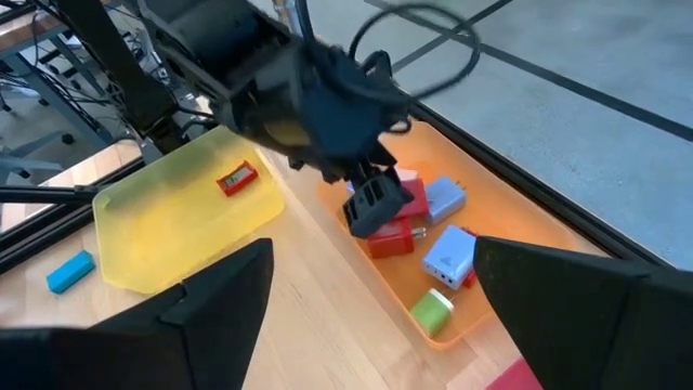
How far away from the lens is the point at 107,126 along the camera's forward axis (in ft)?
6.926

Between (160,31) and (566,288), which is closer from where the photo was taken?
(566,288)

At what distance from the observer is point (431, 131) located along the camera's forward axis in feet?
1.614

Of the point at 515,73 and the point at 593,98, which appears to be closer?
the point at 593,98

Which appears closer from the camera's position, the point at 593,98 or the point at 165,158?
the point at 165,158

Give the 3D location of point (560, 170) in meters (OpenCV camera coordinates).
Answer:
(0.908, -0.096, 1.467)

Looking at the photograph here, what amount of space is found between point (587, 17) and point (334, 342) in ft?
8.195

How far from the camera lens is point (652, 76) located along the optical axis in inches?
65.92

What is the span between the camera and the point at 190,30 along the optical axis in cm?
24.0

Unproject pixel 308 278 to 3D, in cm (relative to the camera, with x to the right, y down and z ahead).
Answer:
(-4.8, 11.2, 46.1)

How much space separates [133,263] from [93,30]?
0.317 meters

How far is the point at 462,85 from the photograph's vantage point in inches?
75.26

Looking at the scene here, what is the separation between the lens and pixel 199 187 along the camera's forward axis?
0.600 metres

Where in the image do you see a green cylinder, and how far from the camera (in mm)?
[434, 309], 373 mm

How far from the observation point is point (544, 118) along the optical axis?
1.657 m

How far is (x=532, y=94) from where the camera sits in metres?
1.766

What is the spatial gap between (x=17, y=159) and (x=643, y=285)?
2.886 m

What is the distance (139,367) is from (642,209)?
5.529 feet
